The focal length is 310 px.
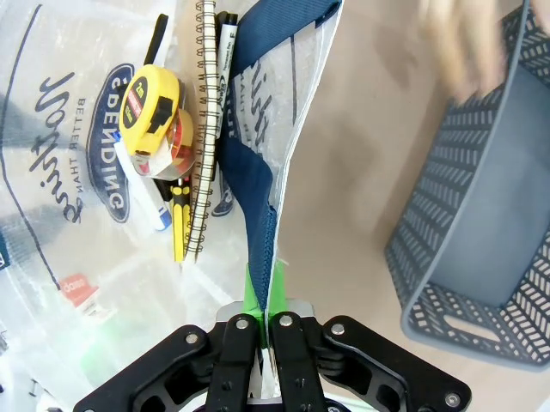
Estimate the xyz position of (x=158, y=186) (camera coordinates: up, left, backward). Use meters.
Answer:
(0.022, 0.100, -0.252)

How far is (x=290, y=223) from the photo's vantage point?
0.333 m

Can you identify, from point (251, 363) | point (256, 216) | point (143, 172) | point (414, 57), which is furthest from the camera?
point (414, 57)

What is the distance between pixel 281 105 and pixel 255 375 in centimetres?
11.8

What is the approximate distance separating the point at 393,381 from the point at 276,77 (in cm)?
14.0

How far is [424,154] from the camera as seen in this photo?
0.981 feet

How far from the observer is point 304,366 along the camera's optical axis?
82 mm

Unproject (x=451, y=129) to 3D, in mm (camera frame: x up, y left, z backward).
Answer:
(71, -151, -232)

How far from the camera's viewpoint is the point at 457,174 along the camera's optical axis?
0.609 ft

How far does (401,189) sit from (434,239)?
0.139 metres

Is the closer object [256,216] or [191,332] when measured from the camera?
[191,332]

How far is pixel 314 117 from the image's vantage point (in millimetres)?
310

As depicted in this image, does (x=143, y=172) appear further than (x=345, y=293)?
No

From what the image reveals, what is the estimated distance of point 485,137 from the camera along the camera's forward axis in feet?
0.516

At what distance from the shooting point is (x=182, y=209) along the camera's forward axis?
9.93 inches

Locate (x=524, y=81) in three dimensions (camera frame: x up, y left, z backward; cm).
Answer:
(13.4, -25.6, -22.5)

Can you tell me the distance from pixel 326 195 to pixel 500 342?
0.226 meters

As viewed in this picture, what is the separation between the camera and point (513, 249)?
0.842ft

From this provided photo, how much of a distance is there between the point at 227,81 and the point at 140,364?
0.157m

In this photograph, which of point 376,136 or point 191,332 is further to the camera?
point 376,136

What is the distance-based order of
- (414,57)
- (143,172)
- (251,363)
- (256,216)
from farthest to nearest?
(414,57), (143,172), (256,216), (251,363)

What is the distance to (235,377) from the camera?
0.259 feet

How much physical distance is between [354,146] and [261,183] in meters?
0.191
